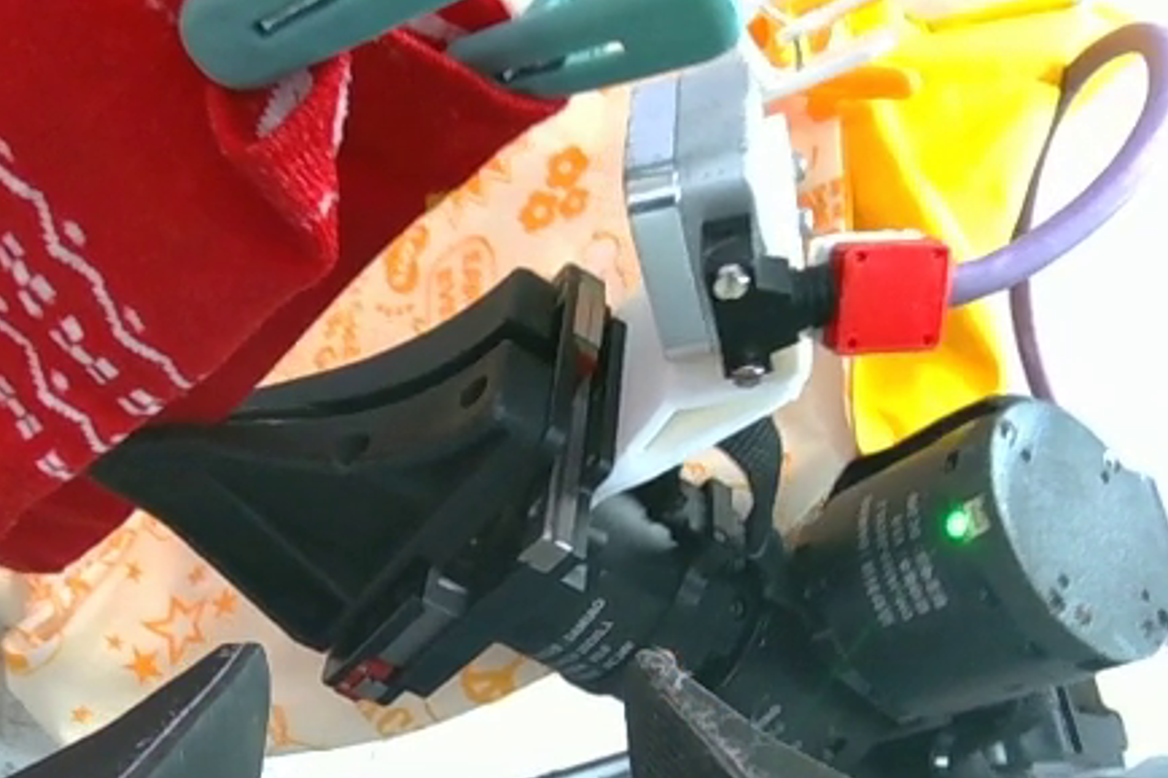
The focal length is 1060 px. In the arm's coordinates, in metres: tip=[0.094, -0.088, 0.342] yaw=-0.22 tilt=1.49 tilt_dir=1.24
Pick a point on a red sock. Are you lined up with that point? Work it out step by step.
Red sock: pixel (12, 232)
Spot straight below the gripper: left of the image
Offset right in the image: about -0.056 m (measured parallel to the ground, though from here the point appears right of the landing spot)
Offset up in the image: about 0.070 m
Image right, in the arm's axes = (cos(yaw), sin(yaw)) = (cos(-0.22), sin(-0.22)) = (0.976, -0.218)
Image up, in the arm's axes = (-sin(yaw), cos(yaw)) = (0.218, 0.976)
Move = offset right * image right + offset up * image up = -0.056 * (0.976, -0.218) + 0.070 * (0.218, 0.976) = (-0.039, 0.081) m
Goal = tip + move = (0.094, -0.088) + (-0.039, 0.081) = (0.055, -0.007) m
Length of the move = sqrt((-0.039)^2 + 0.081^2) = 0.090 m
Lined up (within 0.02 m)? 0.090 >= 0.02, so no
